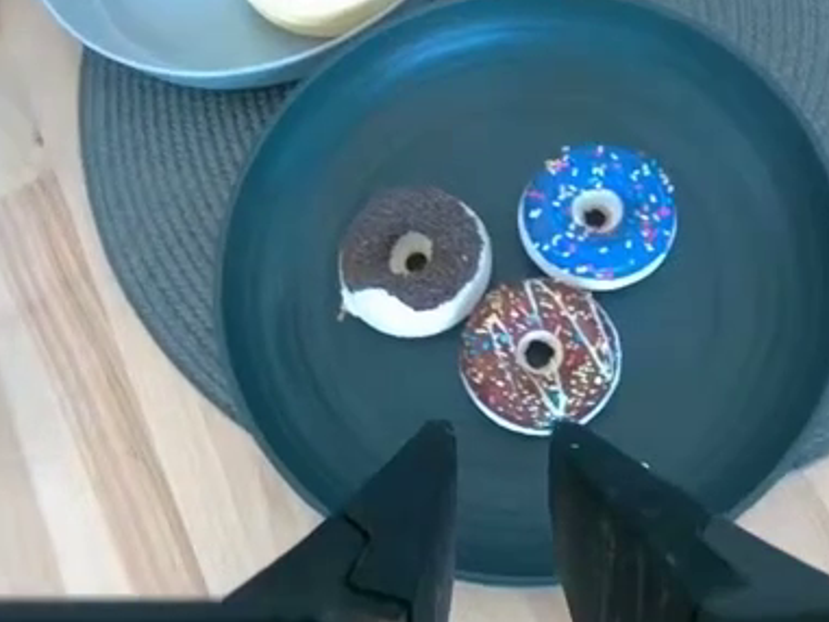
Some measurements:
Say whether the arm needs to shift left or right to align with the grey plate seen at column 151, row 5. left
I'm the arm. In my wrist camera, how far is the grey plate seen at column 151, row 5 above or below where I'm pointing, in centimetres? A rough figure will do. 8 up
Along the approach direction, how far is the grey plate seen at column 151, row 5 past the fingertips, in centimetres? A rough figure will do. Digits only. 22
Determine if the end effector, advanced 10 centimeters along its pointing direction, would still be short of the blue donut seen at column 595, row 214. Write 1 for yes and 0 for no. 1
What is the distance that the fingertips are from the dark plate seen at column 508, row 77, in centimetres? A rough figure will do. Digits only. 18
How much does the wrist need to advance for the fingertips to be even with the chocolate-iced donut seen at column 542, row 351, in centimetres? A rough figure will do. Digits only. 11
What's the left-right and up-down distance between where the gripper is pointing and the blue donut seen at column 595, row 214, in centimetres? A rough figure will do. 4 to the right, then 1 up
